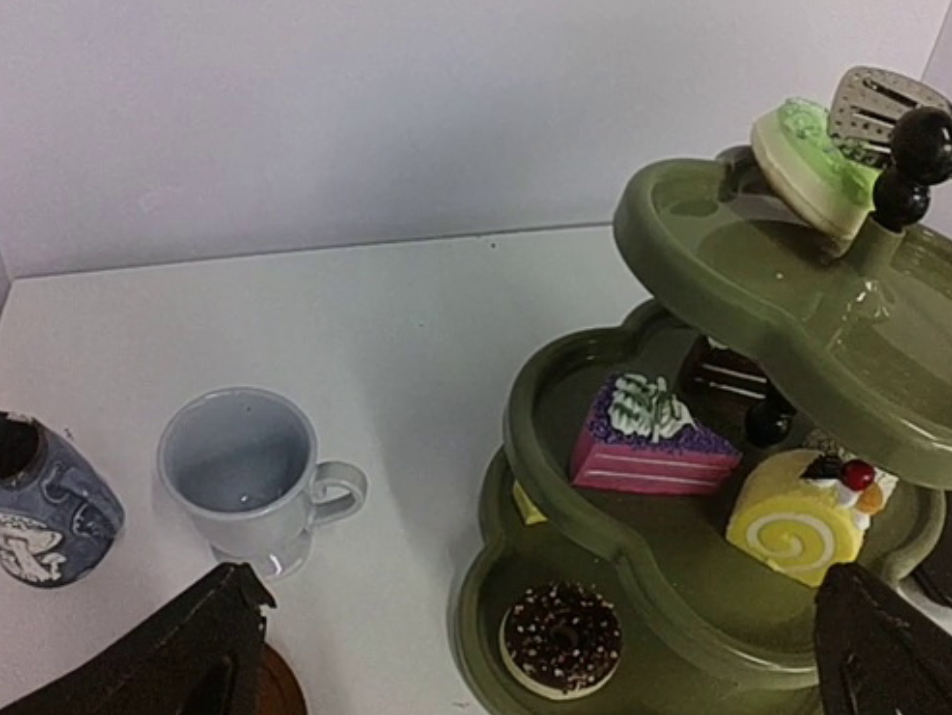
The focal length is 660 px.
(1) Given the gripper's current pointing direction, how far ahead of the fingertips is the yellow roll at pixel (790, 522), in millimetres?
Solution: About 119 millimetres.
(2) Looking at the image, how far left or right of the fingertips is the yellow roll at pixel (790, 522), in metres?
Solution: Approximately 0.103 metres to the right.
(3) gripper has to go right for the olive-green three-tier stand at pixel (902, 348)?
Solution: Yes.
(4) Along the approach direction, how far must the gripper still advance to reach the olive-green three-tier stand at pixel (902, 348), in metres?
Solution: 0.126 metres along the approach axis.
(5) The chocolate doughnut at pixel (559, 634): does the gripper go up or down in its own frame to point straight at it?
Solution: The gripper should go down.
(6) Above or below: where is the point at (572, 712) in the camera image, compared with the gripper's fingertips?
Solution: In the camera image, the point at (572, 712) is below the gripper's fingertips.
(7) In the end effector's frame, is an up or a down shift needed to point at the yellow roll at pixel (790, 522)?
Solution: It's down in the gripper's frame.
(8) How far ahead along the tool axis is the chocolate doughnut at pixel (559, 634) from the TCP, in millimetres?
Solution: 141 millimetres in the pointing direction.
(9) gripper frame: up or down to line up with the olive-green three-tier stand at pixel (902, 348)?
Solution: Move down.
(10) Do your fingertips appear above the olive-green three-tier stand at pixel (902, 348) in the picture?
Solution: No.
